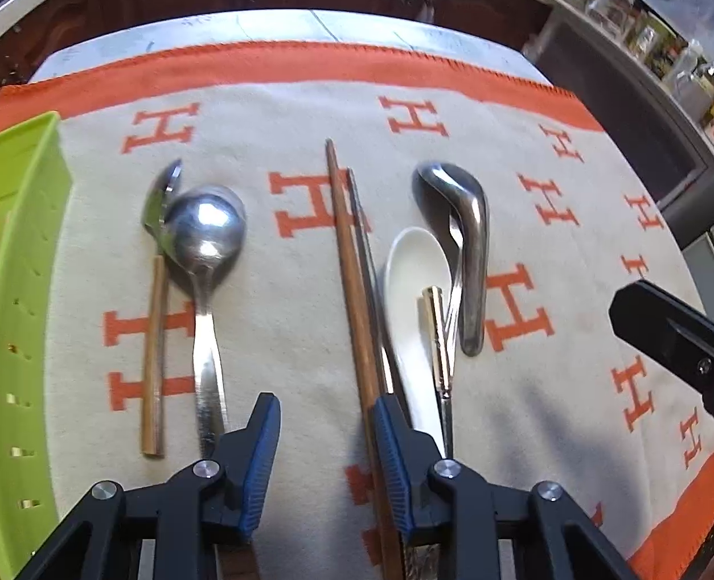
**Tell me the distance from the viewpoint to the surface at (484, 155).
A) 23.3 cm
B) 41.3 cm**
A)

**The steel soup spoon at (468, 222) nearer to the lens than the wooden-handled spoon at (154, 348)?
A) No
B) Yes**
A)

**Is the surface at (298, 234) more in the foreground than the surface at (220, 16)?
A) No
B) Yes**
B)

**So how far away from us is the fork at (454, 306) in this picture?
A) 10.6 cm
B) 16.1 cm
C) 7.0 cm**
B)

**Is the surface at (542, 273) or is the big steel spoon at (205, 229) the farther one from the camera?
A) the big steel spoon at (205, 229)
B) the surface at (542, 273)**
B)

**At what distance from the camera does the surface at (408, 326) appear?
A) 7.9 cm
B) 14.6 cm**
B)

